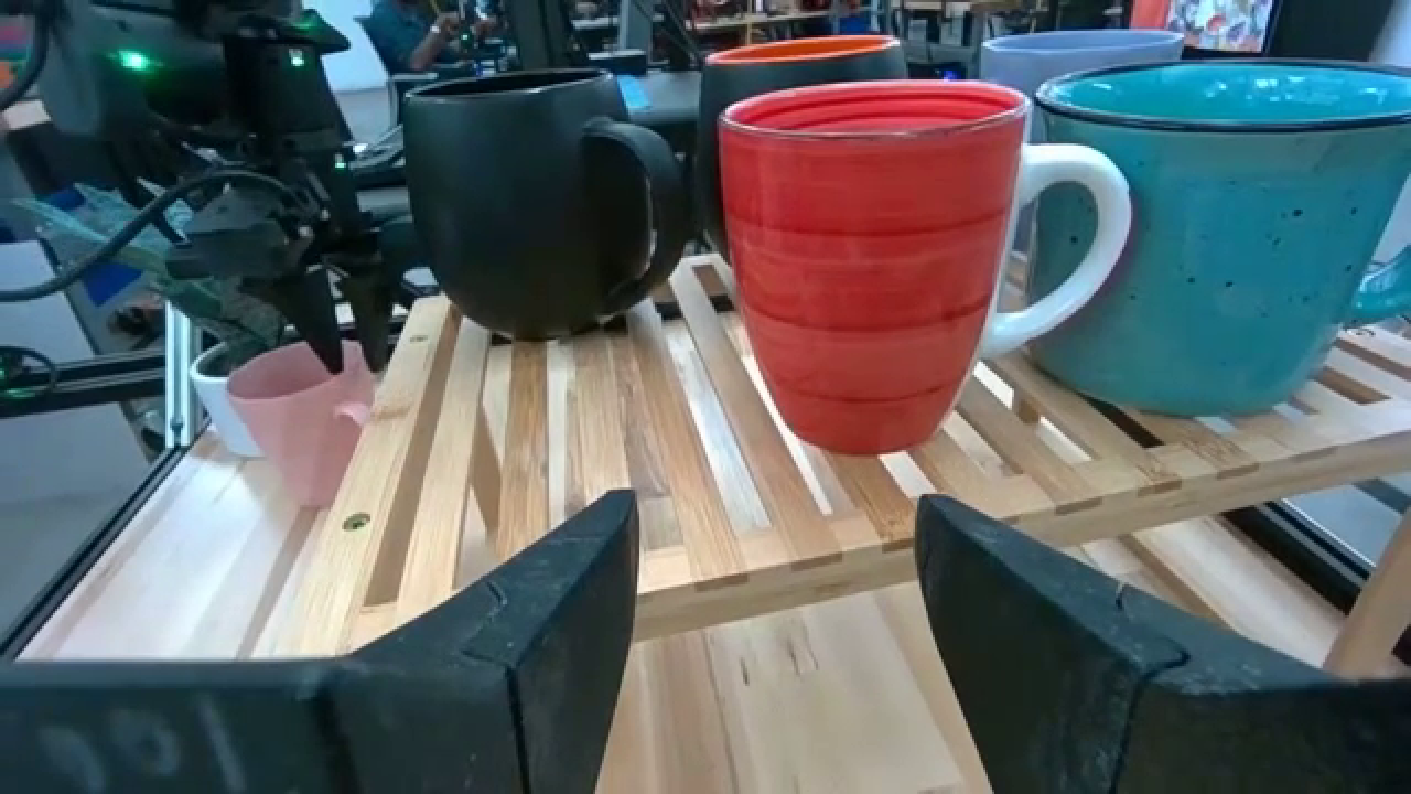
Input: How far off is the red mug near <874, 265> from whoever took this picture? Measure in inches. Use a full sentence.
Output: Along the camera's viewing axis, the red mug near <874, 265> is 7.6 inches out.
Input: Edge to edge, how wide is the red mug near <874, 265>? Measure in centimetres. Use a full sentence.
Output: The real-world width of the red mug near <874, 265> is close to 11.9 centimetres.
